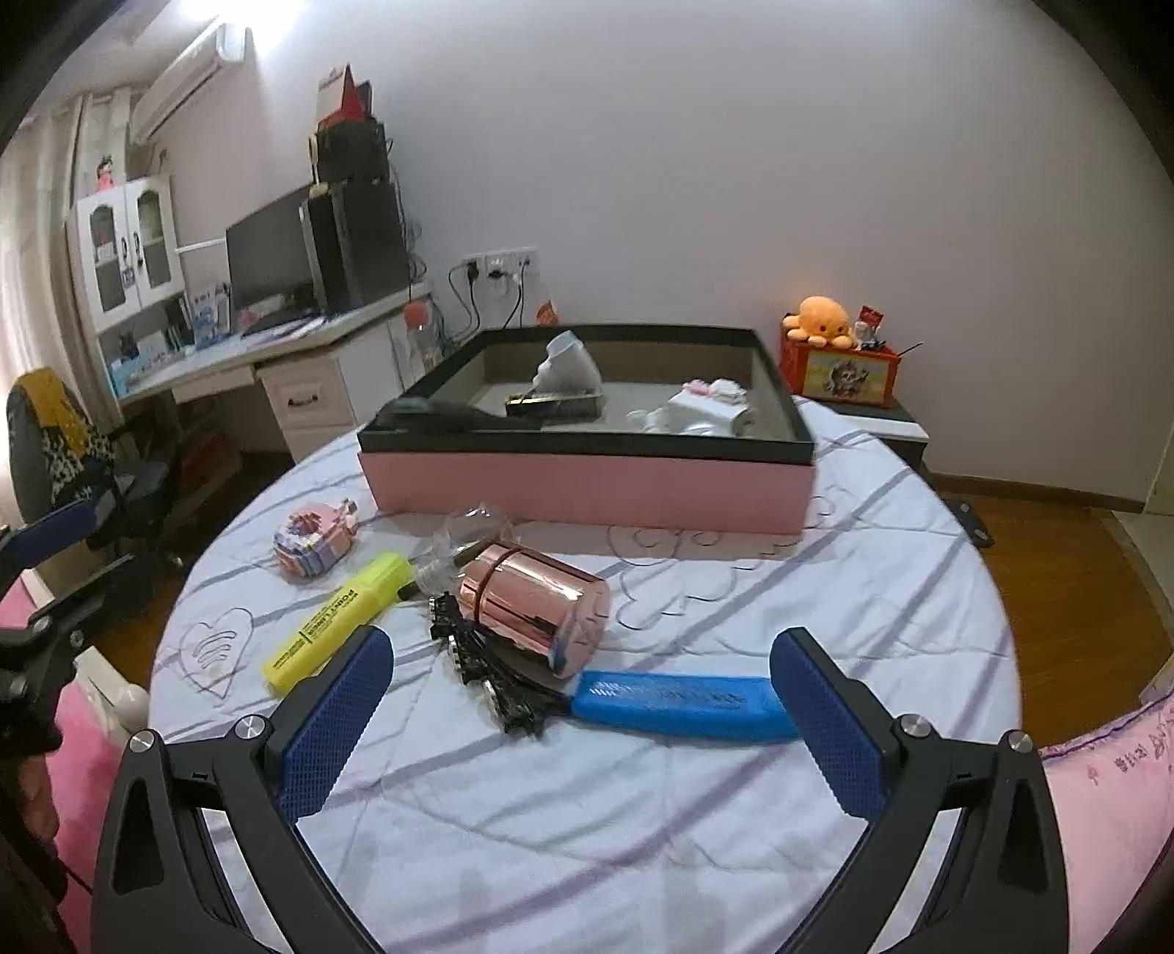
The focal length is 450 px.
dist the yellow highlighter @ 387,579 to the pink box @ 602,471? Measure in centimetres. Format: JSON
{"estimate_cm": 12.9}
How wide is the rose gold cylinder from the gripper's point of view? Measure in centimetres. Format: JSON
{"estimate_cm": 3.8}
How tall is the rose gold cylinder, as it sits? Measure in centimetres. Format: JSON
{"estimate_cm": 3.7}
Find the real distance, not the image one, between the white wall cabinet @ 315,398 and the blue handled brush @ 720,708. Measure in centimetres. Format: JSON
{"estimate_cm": 114.6}
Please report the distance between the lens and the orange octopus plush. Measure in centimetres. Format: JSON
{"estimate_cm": 96.1}
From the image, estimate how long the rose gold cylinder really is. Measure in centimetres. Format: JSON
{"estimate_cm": 6.2}
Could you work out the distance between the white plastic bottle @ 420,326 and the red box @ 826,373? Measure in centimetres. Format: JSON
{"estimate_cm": 107.5}
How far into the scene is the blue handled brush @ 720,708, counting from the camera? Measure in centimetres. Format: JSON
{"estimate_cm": 14.8}
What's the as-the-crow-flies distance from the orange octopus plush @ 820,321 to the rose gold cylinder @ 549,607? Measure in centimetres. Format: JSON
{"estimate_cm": 112.7}
